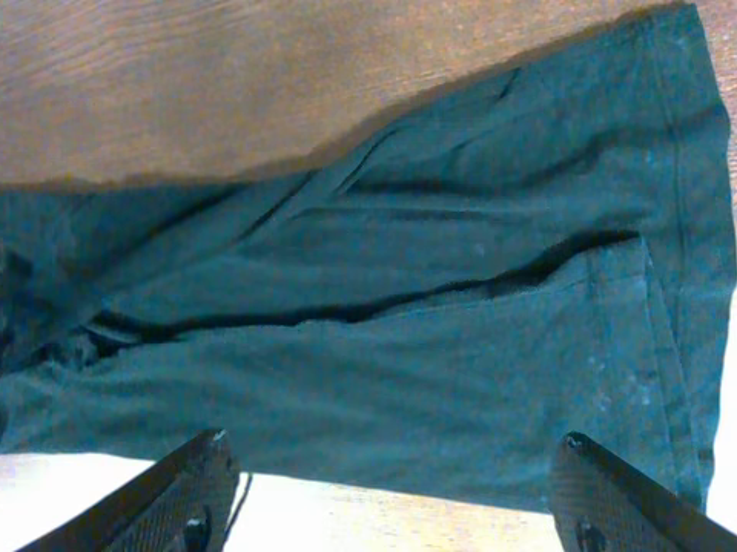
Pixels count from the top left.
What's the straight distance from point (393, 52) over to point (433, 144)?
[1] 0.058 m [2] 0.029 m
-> 1
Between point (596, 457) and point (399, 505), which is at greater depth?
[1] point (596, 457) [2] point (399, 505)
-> 2
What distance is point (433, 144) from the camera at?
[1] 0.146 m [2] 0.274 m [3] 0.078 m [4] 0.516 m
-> 2
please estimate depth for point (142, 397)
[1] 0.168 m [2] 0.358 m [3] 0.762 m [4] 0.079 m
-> 2
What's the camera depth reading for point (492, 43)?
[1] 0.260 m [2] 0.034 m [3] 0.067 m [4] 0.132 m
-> 1
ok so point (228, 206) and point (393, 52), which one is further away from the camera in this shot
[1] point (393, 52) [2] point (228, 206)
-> 2
